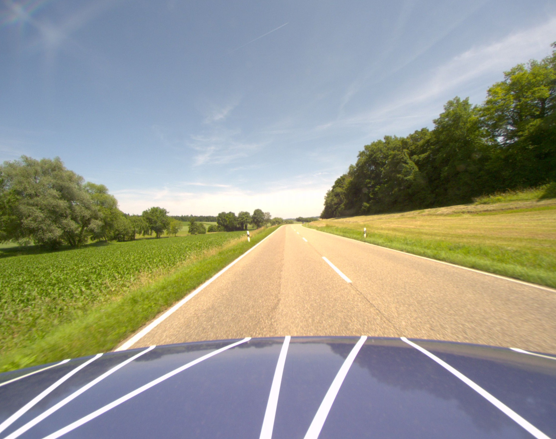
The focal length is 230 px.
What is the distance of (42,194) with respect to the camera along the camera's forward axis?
55275 mm

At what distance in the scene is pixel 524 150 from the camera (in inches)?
1107

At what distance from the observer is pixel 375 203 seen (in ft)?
210

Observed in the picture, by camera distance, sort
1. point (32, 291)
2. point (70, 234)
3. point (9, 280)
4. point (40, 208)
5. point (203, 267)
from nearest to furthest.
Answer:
point (203, 267), point (32, 291), point (9, 280), point (40, 208), point (70, 234)

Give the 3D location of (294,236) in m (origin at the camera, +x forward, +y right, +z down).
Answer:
(24.42, 1.93, 1.86)

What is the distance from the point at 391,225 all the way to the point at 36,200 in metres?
71.6

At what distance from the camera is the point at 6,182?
48146mm

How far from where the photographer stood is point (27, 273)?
19.1m

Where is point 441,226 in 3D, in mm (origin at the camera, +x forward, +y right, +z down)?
(17509, 13315, 553)

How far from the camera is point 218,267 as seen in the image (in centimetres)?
826

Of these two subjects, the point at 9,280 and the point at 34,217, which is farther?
the point at 34,217

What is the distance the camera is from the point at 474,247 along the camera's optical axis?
30.0 feet

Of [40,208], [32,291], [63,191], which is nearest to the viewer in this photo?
[32,291]

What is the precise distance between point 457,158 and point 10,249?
343 ft

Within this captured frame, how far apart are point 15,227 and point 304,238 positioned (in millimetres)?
74442

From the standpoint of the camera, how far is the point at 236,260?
9996 mm

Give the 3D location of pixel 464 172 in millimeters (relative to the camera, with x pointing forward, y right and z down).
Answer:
(35184, 30506, -7586)

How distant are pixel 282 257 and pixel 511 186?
36913mm

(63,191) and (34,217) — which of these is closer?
(34,217)

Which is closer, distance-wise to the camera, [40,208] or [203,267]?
[203,267]

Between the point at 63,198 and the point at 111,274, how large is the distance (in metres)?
67.7

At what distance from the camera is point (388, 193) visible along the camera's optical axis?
56.1m

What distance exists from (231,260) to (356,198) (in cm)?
7343
